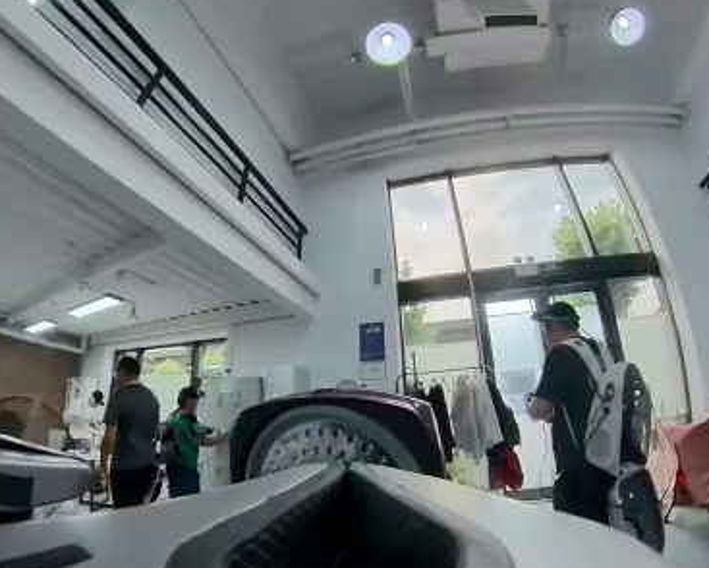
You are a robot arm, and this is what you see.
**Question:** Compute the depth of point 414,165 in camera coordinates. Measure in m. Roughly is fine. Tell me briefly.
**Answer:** Depth: 4.1 m.

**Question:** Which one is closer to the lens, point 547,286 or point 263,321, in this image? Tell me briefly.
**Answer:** That's point 547,286.

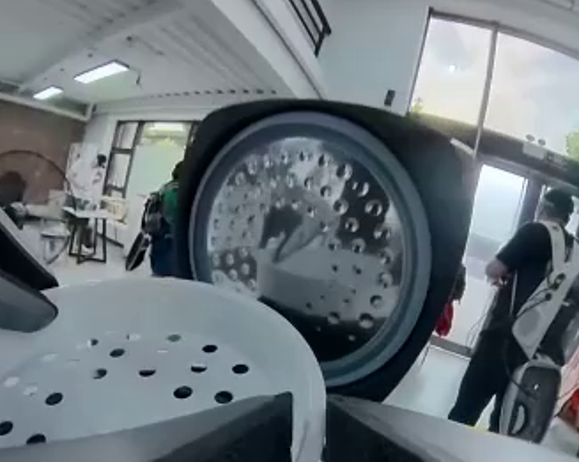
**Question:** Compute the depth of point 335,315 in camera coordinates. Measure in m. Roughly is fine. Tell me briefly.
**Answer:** Depth: 0.2 m.

